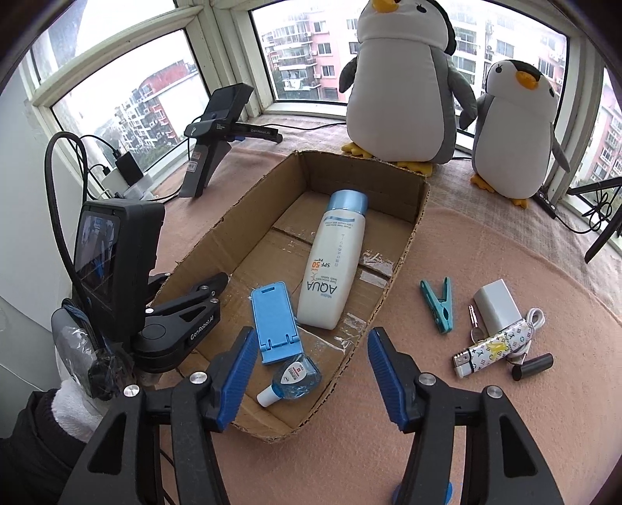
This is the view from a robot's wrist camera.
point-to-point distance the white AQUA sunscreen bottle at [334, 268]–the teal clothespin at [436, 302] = 9.9 cm
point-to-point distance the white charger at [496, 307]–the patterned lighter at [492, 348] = 3.9 cm
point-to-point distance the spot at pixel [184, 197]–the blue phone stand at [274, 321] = 27.7 cm
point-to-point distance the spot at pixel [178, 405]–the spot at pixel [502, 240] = 33.5 cm
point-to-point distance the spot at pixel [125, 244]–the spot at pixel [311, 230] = 20.3 cm
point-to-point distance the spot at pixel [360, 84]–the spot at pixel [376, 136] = 8.7 cm
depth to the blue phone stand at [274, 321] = 21.3 cm
